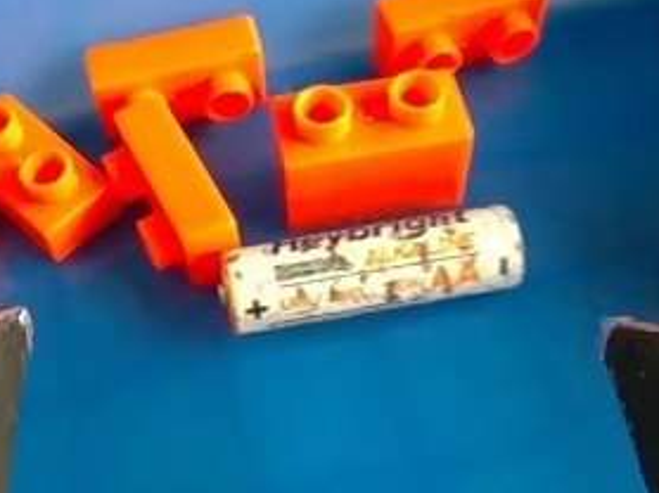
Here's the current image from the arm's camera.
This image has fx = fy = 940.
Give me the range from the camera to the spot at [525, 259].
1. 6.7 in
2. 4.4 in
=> 1.
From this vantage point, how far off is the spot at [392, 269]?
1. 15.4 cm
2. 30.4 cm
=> 1.
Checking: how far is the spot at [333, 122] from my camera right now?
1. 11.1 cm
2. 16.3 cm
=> 2.
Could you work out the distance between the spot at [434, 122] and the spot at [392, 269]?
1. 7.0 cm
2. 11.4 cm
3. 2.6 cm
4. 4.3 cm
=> 3.
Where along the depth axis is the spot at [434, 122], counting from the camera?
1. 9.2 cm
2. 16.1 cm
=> 2.
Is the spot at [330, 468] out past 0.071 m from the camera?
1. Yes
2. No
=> 1.
